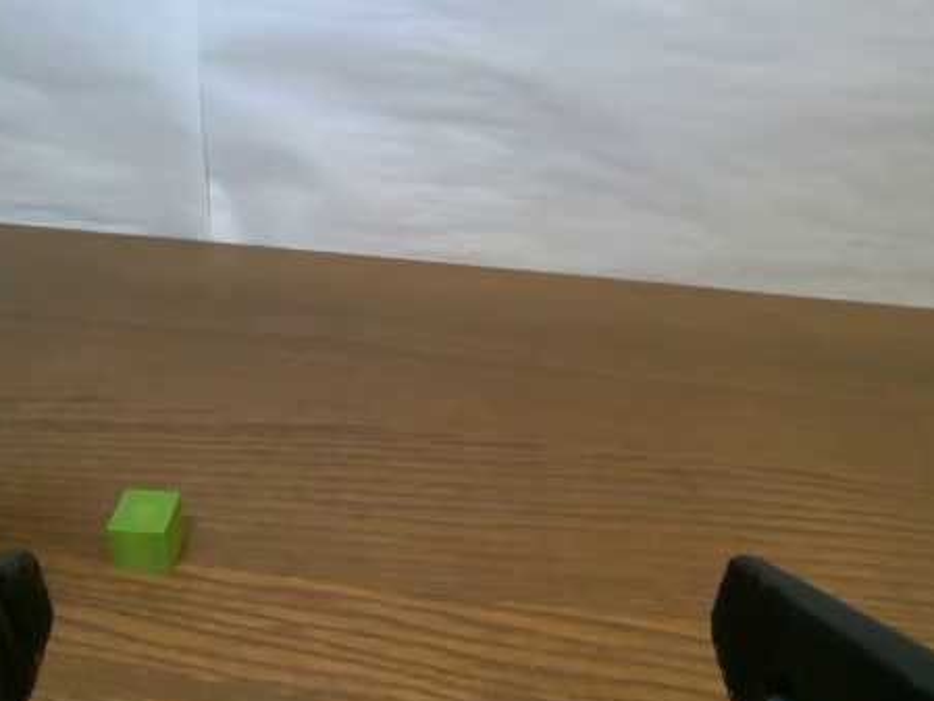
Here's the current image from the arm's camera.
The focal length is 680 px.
Wider than 2 cm? I mean the green cube. True or false?
True
Estimate the camera's range to the green cube. I need it in centimetres. Tell me briefly.
Estimated at 30.7 cm.
